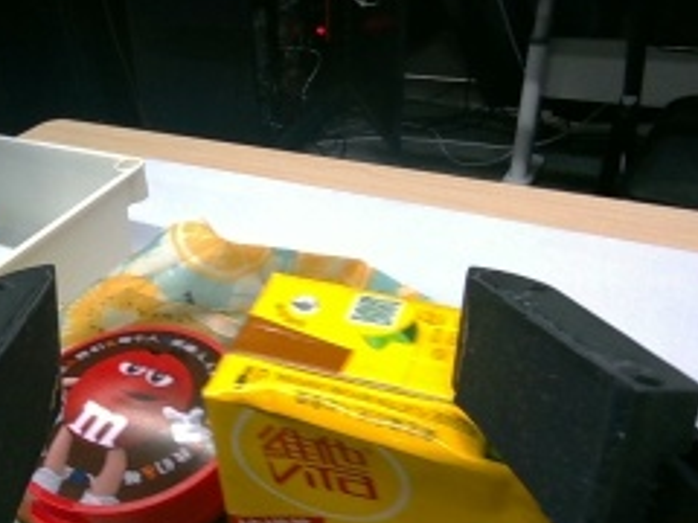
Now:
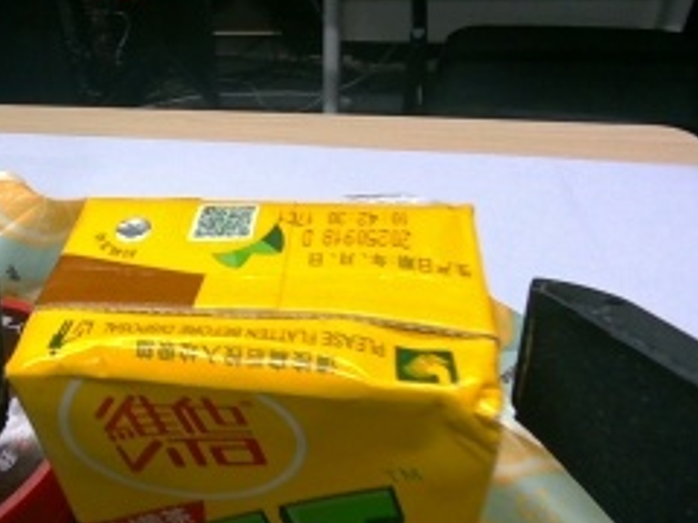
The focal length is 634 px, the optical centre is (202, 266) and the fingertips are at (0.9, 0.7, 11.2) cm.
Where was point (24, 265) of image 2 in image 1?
[199, 293]
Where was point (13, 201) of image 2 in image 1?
[198, 240]
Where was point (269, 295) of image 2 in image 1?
[398, 375]
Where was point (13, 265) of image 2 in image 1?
[190, 291]
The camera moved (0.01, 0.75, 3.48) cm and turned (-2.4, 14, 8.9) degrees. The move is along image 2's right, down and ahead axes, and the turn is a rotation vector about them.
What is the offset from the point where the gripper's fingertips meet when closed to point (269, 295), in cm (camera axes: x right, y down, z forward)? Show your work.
Match in image 1: (398, 375)
Lens distortion: small
Corrected for the turn = (398, 375) rotated by (2.4, -14, -8.9) degrees = (249, 325)
Parallax in y = 325 - 295 = 30 px
Pixels from centre = 325 - 266 = 59 px
Depth = (focal length * move down - pixels from centre * move ahead) / parallax = (634 * 0.75 - 59 * 3.48) / 30 = (475.5 - 205.32) / 30 = 270.18 / 30 = 9.0 cm
Right of the camera = (x - centre x) * depth / focal length = (269 - 202) * 9.0 / 634 = 1.0 cm
Down from the camera = (y - centre y) * depth / focal length = (295 - 266) * 9.0 / 634 = 0.4 cm
Offset = (right, down, depth) - fingertips = (1.0, 0.4, 9.0) - (0.9, 0.7, 11.2) = (0.1, -0.3, -2.2) cm
Is that point where the fingertips would close? yes
